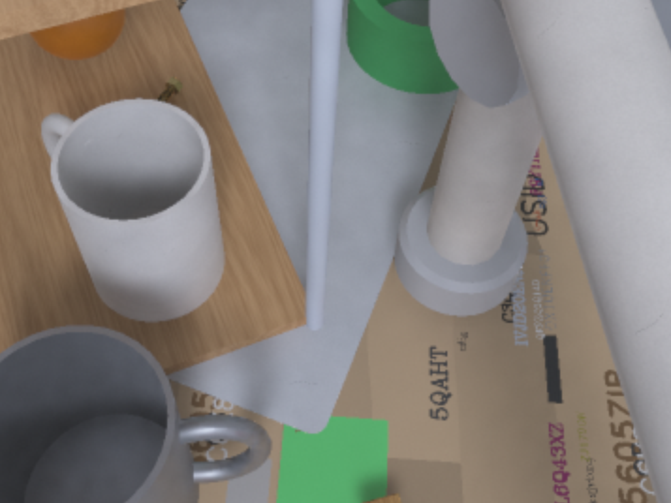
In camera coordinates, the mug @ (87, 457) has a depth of 17.2 in.
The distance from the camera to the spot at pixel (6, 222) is 19.6 in.
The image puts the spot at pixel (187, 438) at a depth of 14.2 in.
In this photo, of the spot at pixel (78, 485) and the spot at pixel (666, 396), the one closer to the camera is the spot at pixel (666, 396).
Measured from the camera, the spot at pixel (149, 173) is 18.5 in away.
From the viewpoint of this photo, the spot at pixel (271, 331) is 18.5 in away.
